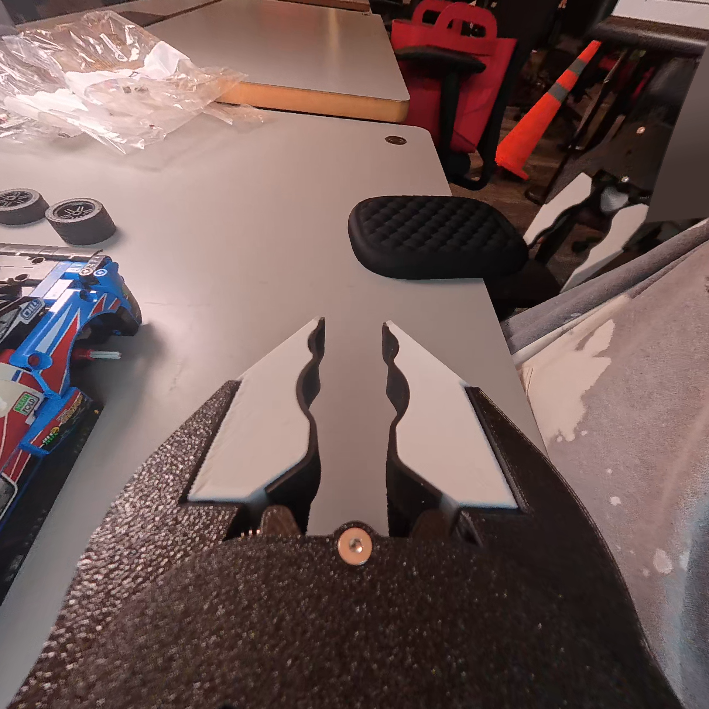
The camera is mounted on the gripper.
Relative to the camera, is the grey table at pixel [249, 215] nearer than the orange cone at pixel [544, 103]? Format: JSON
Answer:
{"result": true}
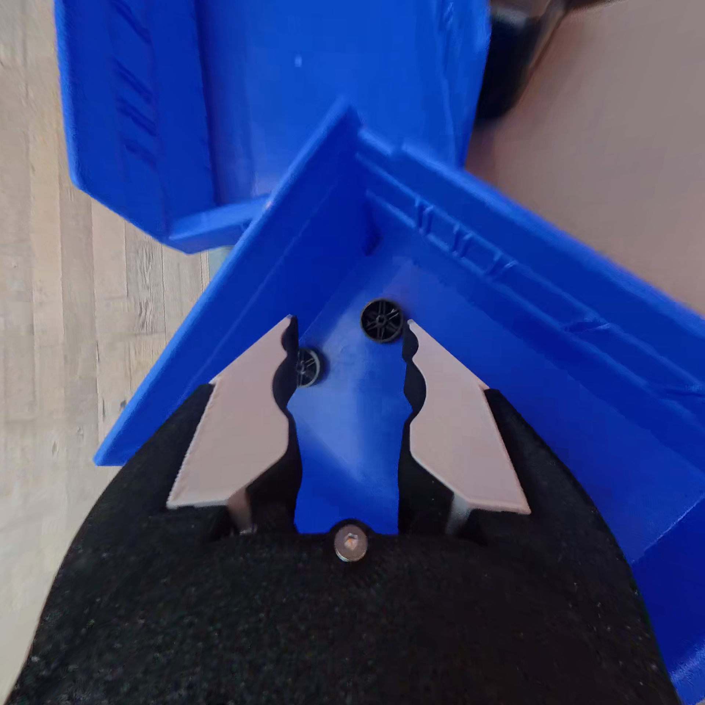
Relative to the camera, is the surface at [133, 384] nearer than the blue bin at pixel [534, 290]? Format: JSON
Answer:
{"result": false}
